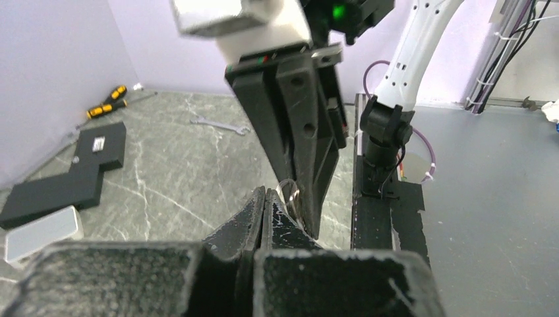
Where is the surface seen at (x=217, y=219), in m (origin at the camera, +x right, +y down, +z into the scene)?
(-0.110, 0.105, 0.507)

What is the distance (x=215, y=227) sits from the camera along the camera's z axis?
50.2 centimetres

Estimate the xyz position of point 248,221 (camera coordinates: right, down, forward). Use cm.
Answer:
(-1.0, 2.1, 9.7)

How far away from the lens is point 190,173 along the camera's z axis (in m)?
0.607

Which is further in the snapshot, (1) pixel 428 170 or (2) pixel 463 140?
(2) pixel 463 140

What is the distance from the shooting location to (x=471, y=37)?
2.191 feet

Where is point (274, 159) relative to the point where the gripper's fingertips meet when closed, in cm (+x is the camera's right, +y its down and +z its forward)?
(0.3, -1.8, 5.2)

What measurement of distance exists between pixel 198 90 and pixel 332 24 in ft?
2.439

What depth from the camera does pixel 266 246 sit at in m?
0.077

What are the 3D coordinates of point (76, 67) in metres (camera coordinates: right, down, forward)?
(-0.522, -0.238, 0.725)

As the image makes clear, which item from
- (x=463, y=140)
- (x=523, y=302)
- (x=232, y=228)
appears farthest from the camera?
(x=463, y=140)

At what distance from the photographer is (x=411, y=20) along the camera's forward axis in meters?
0.441

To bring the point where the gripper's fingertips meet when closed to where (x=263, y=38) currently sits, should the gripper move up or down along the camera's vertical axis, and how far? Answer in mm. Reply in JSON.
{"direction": "up", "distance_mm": 94}

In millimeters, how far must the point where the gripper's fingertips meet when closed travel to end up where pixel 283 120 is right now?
64

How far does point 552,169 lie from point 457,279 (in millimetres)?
370

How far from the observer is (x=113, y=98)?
83.0 cm

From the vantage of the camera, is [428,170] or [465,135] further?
[465,135]

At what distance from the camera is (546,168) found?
0.577 m

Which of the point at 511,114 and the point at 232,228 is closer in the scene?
the point at 232,228

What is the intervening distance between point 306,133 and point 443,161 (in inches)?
20.80

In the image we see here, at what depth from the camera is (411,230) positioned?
1.566 ft

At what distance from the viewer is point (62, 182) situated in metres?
0.561

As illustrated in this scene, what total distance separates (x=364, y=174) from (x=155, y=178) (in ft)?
1.417

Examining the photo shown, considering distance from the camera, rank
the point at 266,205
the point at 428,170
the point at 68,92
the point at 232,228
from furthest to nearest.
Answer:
the point at 68,92 > the point at 428,170 > the point at 266,205 > the point at 232,228

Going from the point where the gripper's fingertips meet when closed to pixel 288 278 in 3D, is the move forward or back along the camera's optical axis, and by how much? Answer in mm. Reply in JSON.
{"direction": "back", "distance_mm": 117}

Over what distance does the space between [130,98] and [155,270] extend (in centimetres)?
95.1

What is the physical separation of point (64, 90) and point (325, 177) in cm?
76.5
